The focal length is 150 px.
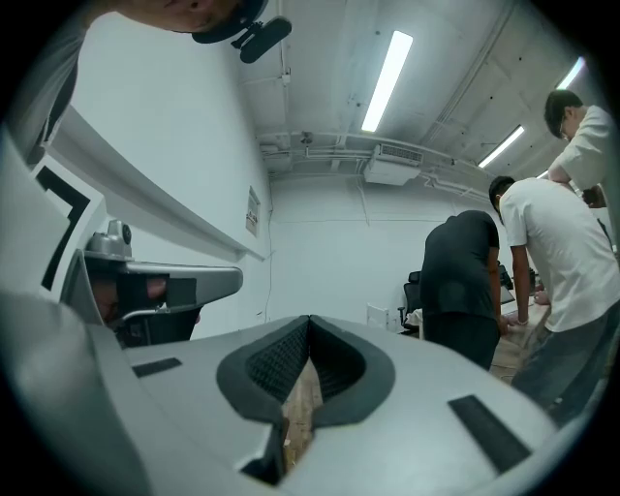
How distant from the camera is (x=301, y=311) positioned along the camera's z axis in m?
2.055

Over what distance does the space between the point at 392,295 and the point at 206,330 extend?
2.462 m

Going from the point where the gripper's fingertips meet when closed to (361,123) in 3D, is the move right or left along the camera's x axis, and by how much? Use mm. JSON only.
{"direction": "right", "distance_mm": 598}

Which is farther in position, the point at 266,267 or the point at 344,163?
the point at 344,163

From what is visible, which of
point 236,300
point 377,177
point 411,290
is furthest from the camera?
point 377,177

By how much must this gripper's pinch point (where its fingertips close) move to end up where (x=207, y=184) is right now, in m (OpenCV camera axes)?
(-0.649, -0.450, 0.688)

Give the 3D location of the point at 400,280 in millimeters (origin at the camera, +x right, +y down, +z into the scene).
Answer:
(1501, 567, 2203)

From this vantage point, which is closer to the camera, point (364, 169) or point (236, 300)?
point (236, 300)

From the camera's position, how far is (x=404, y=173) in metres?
2.129

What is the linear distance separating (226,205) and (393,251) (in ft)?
8.104

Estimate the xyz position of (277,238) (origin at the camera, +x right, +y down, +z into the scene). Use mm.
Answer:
(-518, -121, 2293)

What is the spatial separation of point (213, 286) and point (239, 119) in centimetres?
175.2

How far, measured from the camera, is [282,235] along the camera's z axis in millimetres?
2308

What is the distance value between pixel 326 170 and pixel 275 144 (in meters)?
1.051

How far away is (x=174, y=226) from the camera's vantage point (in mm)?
708

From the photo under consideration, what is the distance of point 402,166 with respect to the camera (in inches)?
77.96

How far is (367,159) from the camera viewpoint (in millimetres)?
2176

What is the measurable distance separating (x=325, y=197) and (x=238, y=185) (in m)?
1.574

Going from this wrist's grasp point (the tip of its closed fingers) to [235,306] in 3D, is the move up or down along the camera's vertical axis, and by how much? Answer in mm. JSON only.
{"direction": "down", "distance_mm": 579}

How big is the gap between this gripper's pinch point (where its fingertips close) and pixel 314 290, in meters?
2.112

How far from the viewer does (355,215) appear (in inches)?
95.91

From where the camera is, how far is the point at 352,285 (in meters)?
2.165

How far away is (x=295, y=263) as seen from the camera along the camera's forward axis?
2.217 metres

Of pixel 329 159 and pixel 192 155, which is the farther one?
pixel 329 159

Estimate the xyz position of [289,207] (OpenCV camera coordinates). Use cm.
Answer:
(-35.5, -65.0, 241.8)

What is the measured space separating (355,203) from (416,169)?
1.230 metres

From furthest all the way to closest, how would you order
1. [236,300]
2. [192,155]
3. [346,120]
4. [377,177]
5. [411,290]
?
[377,177] → [411,290] → [346,120] → [236,300] → [192,155]
